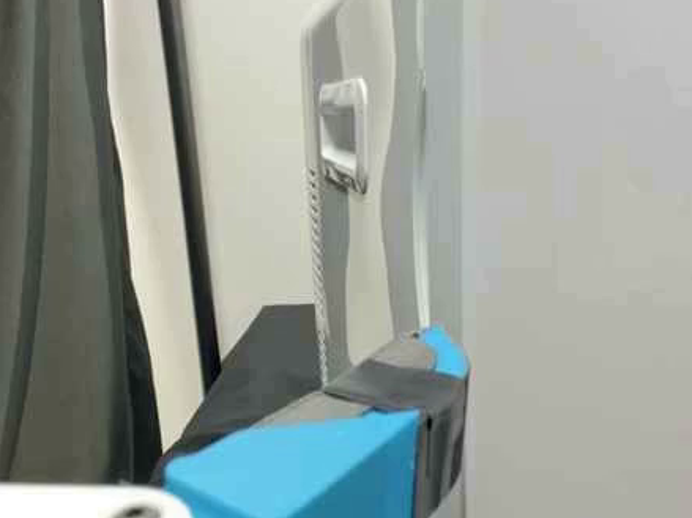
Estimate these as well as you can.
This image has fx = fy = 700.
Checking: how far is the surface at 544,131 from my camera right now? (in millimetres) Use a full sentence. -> The surface at 544,131 sits 184 mm from the camera.
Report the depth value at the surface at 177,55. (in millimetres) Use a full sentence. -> The z-distance from the camera to the surface at 177,55 is 894 mm.
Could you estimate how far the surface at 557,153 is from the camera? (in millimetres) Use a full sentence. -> The camera is separated from the surface at 557,153 by 185 mm.
